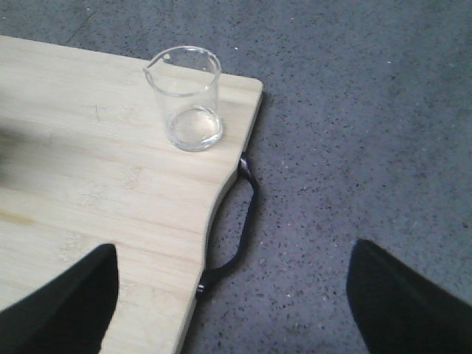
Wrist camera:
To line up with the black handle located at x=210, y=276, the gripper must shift left.
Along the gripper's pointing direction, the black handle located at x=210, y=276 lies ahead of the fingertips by 0.09 m.
